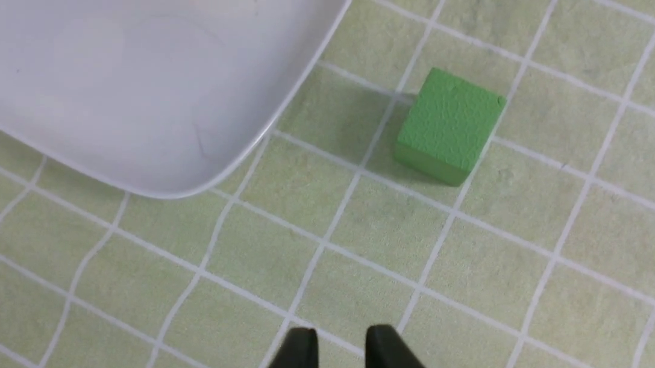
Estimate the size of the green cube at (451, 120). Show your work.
Real span ≈ 4.3 cm
Opposite edges: (425, 172), (470, 83)
Span in pixels = √((470 − 425)² + (172 − 83)²) = 100 px
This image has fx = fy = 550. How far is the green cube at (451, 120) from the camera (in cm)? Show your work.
Depth = focal length × real span / span in pixels = 550 × 4.3 / 100 = 23.6 cm
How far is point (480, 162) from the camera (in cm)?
26.1
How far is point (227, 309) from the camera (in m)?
0.26
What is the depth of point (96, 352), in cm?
26.3
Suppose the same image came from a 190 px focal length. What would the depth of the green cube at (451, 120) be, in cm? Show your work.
Depth = focal length × real span / span in pixels = 190 × 4.3 / 100 = 8.2 cm
